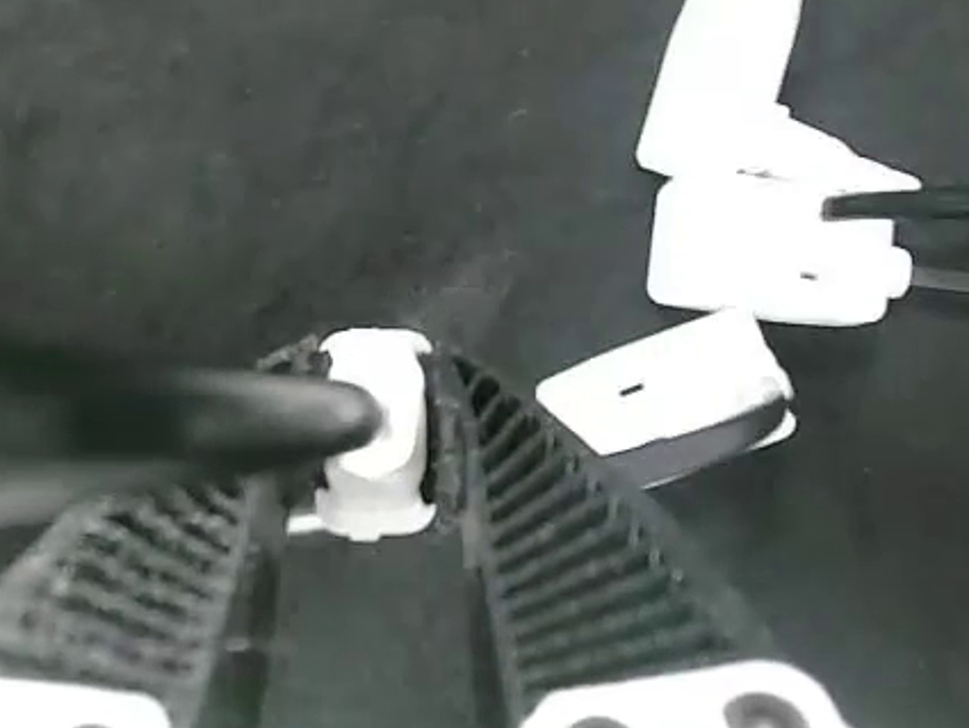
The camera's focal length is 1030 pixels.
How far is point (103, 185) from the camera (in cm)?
24.6
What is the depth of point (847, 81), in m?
0.26
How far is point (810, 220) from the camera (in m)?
0.23
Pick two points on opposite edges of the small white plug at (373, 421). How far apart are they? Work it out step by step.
Real size ~ 2.8 cm
Edge pixels: (373, 329), (373, 539)
Size in pixels = 539 - 329 = 210 px
